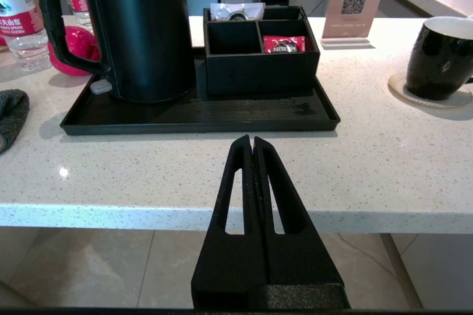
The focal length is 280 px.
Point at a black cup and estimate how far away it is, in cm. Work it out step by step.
Pixel: (445, 57)
Edges: (452, 93), (464, 18)
Size in the image = √((464 - 452)² + (93 - 18)²) = 76 px
Real size ≈ 10.8 cm
Depth = focal length · real size / size in the image = 280 · 10.8 / 76 = 39.8 cm
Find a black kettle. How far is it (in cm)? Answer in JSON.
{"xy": [143, 48], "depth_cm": 36.2}
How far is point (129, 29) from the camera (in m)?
0.346
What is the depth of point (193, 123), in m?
0.359
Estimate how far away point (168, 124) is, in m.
0.359
